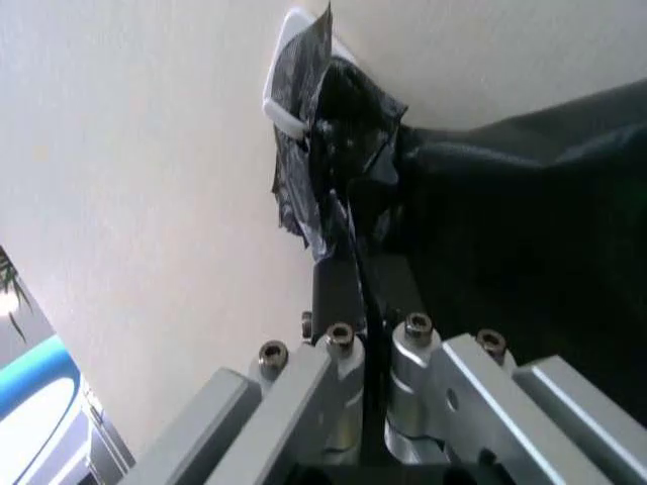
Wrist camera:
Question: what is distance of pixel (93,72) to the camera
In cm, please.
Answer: 29.1

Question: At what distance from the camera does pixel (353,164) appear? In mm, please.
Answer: 123

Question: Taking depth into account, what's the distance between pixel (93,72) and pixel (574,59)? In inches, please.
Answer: 13.7

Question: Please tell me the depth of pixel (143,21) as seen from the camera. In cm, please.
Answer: 23.7

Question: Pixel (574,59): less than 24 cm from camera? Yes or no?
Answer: yes

